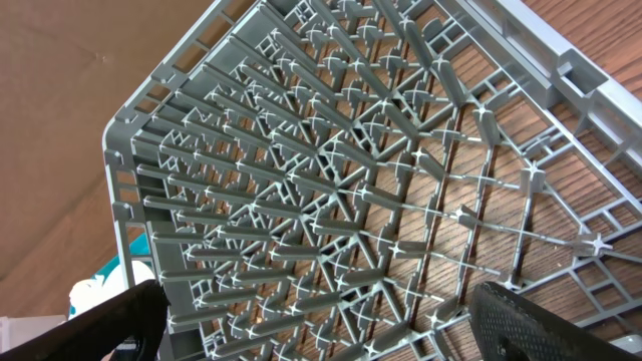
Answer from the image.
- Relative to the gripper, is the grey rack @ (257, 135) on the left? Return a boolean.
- true
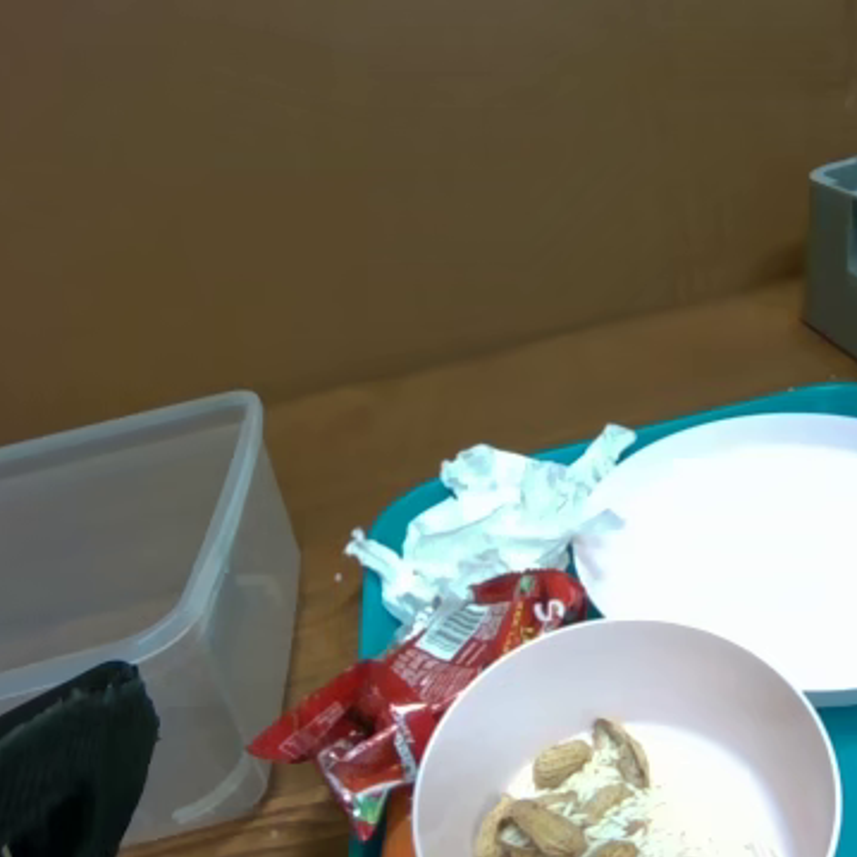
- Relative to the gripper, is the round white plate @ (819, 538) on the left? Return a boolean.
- false
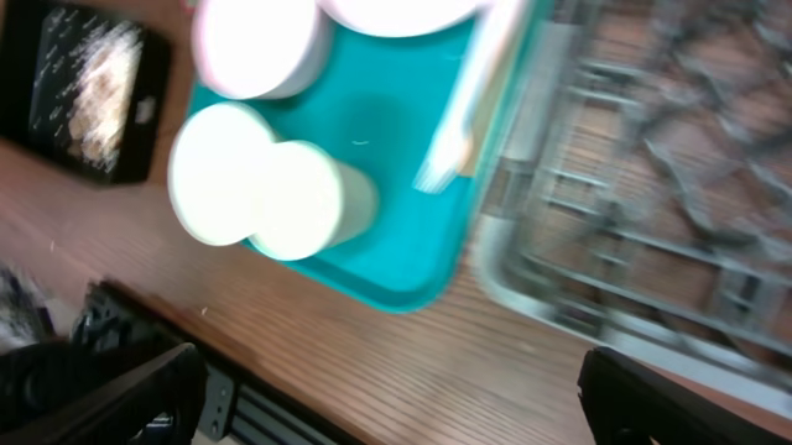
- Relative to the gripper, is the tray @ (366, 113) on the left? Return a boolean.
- true
